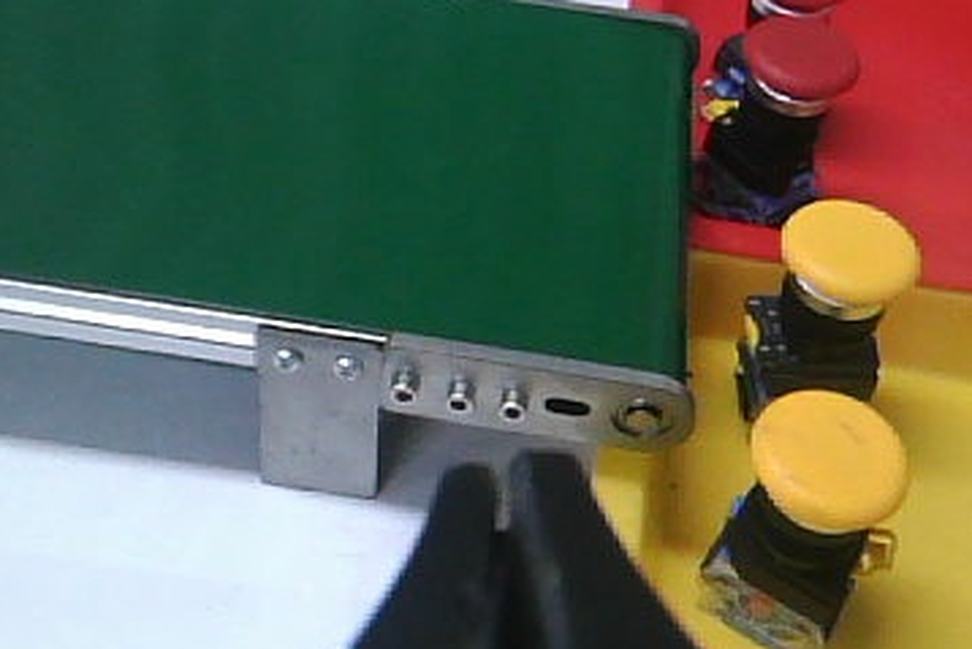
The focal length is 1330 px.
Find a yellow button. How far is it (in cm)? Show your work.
Location: (826, 460)
Endpoints: (753, 461), (905, 461)
Span in pixels = 905 - 753 = 152 px
True span ≈ 3.6 cm
Distance from the camera = focal length × true span / span in pixels = 1330 × 3.6 / 152 = 31.5 cm
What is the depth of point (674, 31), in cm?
44.3
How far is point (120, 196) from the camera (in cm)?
36.5
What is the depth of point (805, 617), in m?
0.343
